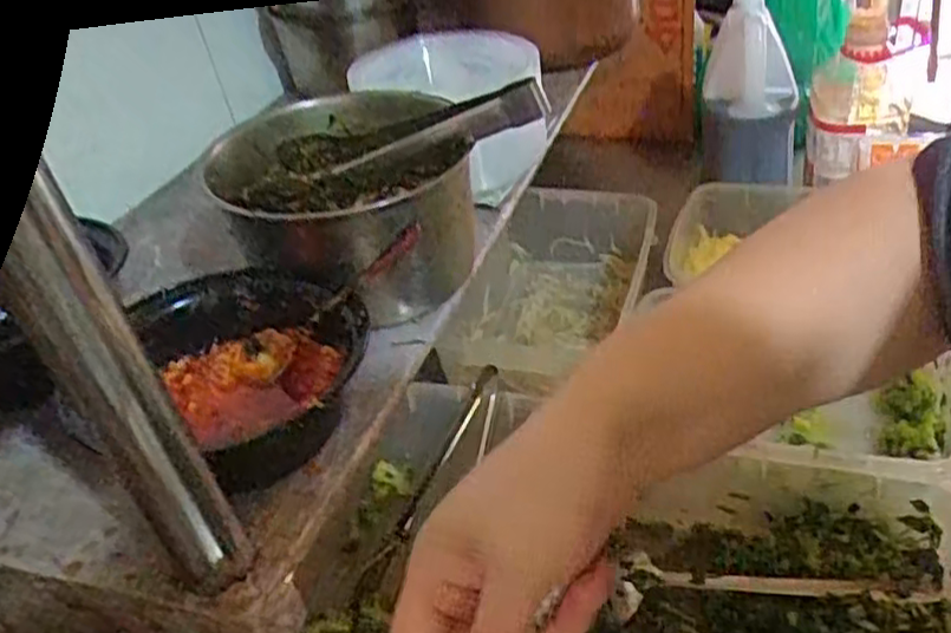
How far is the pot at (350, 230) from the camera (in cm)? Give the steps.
Opposite edges: (205, 192), (471, 192)
Real size ≈ 20.8 cm
Size in the image = 471 - 205 = 266 px
Focal length ≈ 810 px
Distance = focal length · real size / size in the image = 810 · 20.8 / 266 = 63.3 cm
